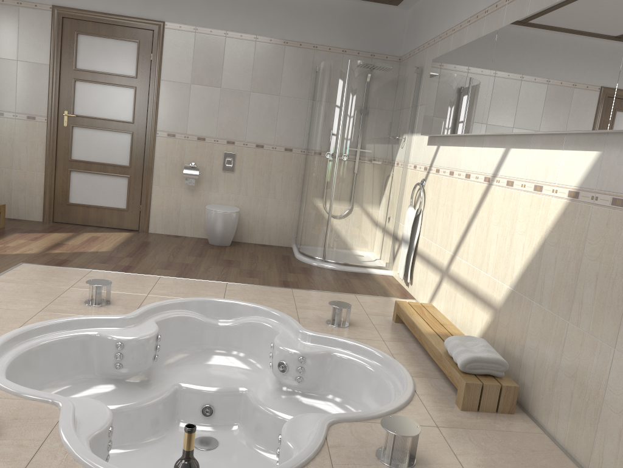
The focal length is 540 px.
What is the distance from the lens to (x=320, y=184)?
5080 mm

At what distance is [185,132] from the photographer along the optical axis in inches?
219

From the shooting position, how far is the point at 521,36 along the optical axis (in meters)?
2.83

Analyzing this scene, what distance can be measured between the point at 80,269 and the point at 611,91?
11.6ft

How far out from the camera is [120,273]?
13.2 ft

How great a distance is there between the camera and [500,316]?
9.55 ft

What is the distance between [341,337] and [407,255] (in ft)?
5.35

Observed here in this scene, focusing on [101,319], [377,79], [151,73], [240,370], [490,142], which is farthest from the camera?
[151,73]

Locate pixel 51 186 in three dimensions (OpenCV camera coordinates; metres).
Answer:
(-2.66, -0.49, 5.51)

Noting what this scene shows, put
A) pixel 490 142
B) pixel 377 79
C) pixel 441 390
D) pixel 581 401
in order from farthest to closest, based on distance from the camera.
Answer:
1. pixel 377 79
2. pixel 490 142
3. pixel 441 390
4. pixel 581 401

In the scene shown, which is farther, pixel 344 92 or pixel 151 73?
pixel 151 73

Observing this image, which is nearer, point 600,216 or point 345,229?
point 600,216

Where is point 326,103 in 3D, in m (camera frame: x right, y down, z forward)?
(0.14, -1.20, 5.00)

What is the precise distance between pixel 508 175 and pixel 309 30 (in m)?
3.27

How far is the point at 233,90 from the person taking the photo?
5533mm

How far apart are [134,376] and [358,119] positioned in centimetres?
292

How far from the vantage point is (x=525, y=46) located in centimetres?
277

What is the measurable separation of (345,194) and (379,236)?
20.3 inches

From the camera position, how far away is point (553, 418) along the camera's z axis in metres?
2.34

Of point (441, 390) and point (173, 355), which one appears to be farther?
point (173, 355)

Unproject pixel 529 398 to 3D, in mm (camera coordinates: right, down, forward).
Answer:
(1027, 774, 2548)

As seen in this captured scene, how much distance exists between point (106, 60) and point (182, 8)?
915 millimetres

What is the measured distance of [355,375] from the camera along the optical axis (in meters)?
3.07
